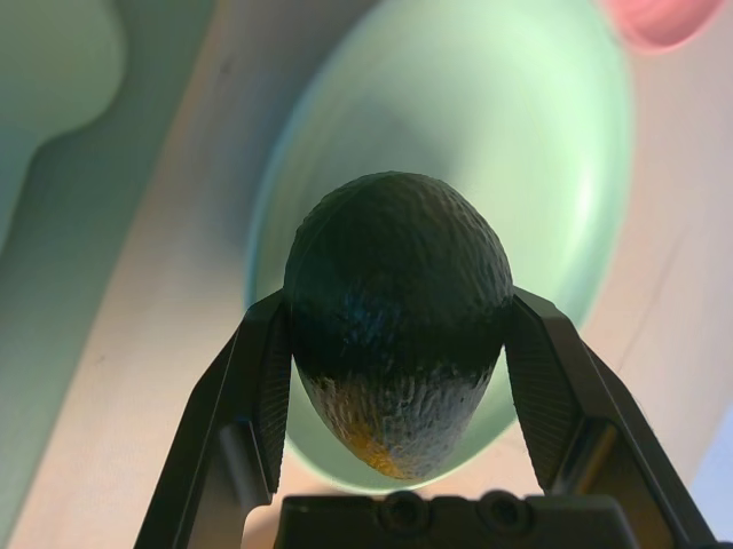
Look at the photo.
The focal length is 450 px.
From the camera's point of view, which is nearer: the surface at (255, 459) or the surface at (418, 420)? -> The surface at (255, 459)
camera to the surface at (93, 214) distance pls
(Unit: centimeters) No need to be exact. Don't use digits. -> Eleven centimetres
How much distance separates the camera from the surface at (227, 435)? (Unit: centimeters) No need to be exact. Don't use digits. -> Eight centimetres
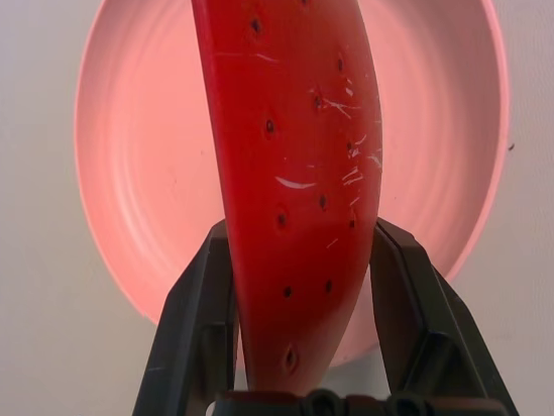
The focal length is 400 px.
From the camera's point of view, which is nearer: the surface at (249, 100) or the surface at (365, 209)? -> The surface at (249, 100)
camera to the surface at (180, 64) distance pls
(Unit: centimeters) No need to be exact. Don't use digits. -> Nineteen centimetres
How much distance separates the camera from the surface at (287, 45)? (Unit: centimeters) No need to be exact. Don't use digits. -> Eight centimetres
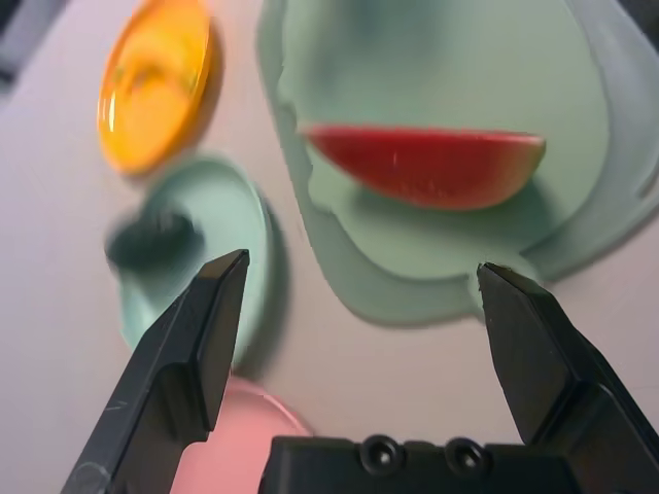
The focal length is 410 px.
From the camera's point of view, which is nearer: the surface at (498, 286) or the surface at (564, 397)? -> The surface at (564, 397)
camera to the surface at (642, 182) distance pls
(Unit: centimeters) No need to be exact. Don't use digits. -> Nineteen centimetres
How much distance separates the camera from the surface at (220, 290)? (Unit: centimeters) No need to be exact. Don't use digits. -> Ten centimetres
